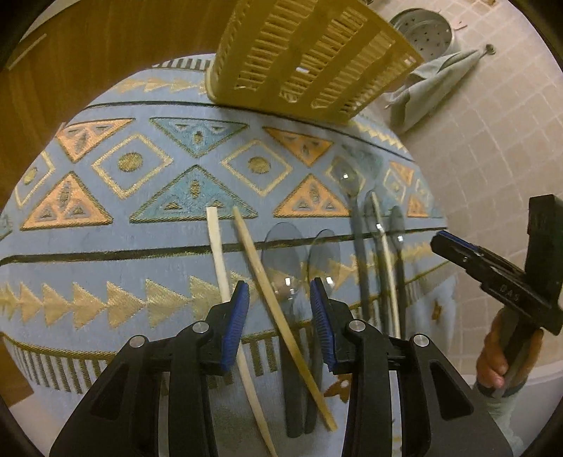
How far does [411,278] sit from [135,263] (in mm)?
279

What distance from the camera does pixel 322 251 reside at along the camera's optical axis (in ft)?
0.574

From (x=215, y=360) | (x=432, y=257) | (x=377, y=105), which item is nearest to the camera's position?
(x=215, y=360)

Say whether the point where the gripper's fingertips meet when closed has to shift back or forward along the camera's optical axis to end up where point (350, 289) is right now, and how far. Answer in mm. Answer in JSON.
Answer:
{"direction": "forward", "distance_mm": 48}

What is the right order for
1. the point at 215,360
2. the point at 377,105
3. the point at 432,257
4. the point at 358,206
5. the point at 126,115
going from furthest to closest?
the point at 377,105
the point at 432,257
the point at 358,206
the point at 126,115
the point at 215,360

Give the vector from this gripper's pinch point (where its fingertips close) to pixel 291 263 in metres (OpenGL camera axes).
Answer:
(0.007, 0.012, -0.028)

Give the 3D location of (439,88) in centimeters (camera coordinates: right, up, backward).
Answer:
(41.8, 38.5, -35.8)

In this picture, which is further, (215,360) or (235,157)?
(235,157)

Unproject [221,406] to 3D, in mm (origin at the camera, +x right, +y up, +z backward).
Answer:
(-39, -114, -104)

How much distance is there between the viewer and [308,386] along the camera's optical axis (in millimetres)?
132

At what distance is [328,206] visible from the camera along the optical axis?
19.4 cm

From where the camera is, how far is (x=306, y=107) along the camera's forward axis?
7.96 inches

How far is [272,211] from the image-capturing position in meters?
0.165

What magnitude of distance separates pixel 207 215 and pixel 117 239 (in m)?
0.064

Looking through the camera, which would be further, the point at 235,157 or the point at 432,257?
the point at 432,257

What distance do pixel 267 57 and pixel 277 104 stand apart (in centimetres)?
5.9

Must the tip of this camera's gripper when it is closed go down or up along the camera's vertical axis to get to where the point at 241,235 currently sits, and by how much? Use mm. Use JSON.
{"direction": "up", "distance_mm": 33}

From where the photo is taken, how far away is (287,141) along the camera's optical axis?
195 millimetres

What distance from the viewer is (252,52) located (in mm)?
125

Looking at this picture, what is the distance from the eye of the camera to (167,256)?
0.120m

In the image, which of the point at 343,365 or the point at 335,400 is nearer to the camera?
the point at 343,365

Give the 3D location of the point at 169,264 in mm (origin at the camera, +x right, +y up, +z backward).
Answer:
(-69, -19, -119)

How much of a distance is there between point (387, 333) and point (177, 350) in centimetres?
20.0

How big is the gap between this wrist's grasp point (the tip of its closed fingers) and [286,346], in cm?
4.5

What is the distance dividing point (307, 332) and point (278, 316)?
1.13 inches

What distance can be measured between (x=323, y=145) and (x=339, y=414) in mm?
270

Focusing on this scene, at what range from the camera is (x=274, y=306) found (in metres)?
0.142
